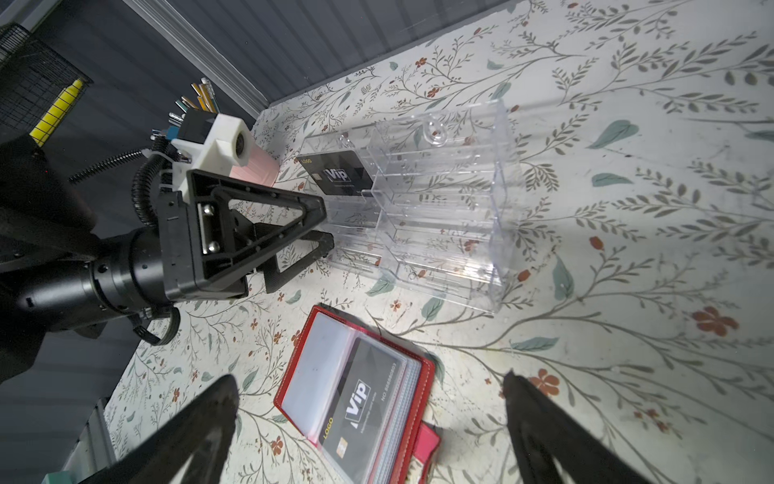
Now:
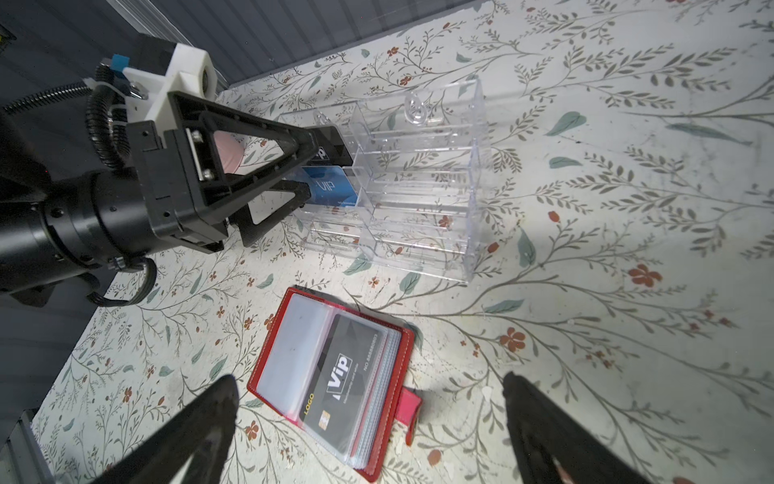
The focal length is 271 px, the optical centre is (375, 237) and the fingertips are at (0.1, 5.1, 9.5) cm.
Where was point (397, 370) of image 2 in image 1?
[416, 403]
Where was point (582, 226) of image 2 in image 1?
[632, 256]
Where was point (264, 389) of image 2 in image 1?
[288, 406]
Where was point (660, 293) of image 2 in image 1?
[736, 344]
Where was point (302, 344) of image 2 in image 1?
[324, 365]
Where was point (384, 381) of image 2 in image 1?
[402, 414]
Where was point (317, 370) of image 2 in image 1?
[337, 393]
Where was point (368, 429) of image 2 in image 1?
[384, 464]
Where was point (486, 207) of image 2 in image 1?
[517, 230]
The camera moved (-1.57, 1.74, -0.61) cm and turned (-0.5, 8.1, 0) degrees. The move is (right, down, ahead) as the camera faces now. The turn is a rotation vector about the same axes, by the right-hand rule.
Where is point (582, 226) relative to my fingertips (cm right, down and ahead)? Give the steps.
In image 1: (632, 256)
Lens distortion: small, but non-square pixels can throw off triangulation
Estimated depth ≈ 20.3 cm
Right of the camera = (x − centre x) × depth / focal length = (582 − 375) × 20.3 / 271 = 15.5 cm
Down from the camera = (y − centre y) × depth / focal length = (226 − 237) × 20.3 / 271 = -0.8 cm
Offset = (right, down, depth) − fingertips = (15.5, -0.8, 20.3) − (0.1, 5.1, 9.5) = (15.4, -5.9, 10.8) cm
Between the fingers? no
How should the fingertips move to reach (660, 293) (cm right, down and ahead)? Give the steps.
In image 1: (736, 344)
Lens distortion: small
Without the rotation = (736, 344) rotated by (0.5, -8.1, 0) degrees = (645, 325)
Parallax in y = 325 − 293 = 32 px
Pixels from centre = 325 − 237 = 88 px
Depth = (focal length × move down − pixels from centre × move ahead) / parallax = (271 × 1.74 − 88 × (-0.61)) / 32 = (471.54 − (-53.68)) / 32 = 525.22 / 32 = 16.4 cm
Right of the camera ≈ 17.4 cm
Down from the camera ≈ 3.1 cm
Offset = (right, down, depth) − fingertips = (17.4, 3.1, 16.4) − (0.1, 5.1, 9.5) = (17.3, -2.0, 6.9) cm
Between the fingers? no
